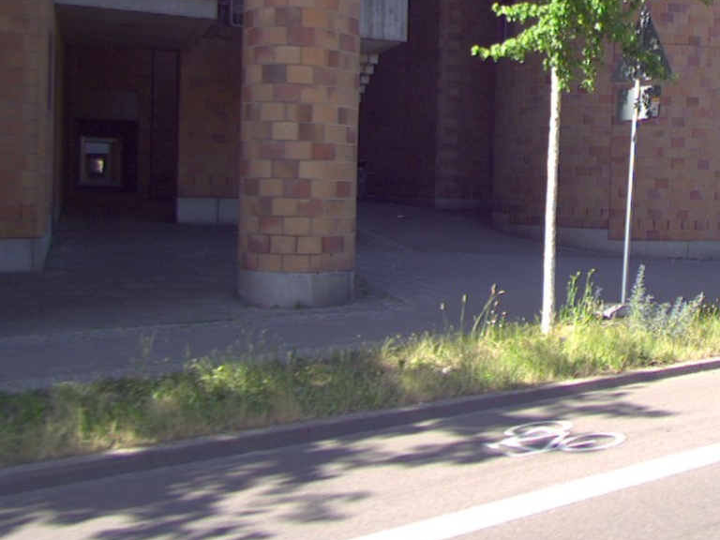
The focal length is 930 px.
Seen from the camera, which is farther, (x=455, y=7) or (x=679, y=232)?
(x=455, y=7)

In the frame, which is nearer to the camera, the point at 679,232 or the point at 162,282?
the point at 162,282

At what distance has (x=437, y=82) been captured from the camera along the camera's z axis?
24.0m

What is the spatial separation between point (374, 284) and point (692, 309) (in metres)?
4.17

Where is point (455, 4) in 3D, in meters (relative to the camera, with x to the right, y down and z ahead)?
(2.45, -6.64, 23.79)

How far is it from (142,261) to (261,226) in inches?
128

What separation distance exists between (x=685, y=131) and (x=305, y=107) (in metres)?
10.2

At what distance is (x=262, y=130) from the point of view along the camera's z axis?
10436 millimetres

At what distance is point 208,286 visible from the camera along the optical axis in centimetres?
1141

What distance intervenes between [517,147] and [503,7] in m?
11.7

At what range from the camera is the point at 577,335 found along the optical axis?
8117 mm

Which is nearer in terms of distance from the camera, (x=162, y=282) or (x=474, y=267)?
(x=162, y=282)

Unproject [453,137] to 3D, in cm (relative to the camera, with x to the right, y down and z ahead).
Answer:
(245, -333, 2416)

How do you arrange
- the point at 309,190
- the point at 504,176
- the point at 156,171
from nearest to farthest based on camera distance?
the point at 309,190 < the point at 504,176 < the point at 156,171

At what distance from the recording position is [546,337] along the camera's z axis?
8.13 metres

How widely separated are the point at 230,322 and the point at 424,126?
1643cm

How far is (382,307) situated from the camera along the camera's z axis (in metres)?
10.5

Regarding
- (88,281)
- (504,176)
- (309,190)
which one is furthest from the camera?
(504,176)

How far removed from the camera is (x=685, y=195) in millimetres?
17682

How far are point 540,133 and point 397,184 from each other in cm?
906

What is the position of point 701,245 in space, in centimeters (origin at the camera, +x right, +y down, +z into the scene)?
(683, -44, 1786)

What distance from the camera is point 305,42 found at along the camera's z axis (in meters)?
10.2

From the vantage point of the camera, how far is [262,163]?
1044 cm
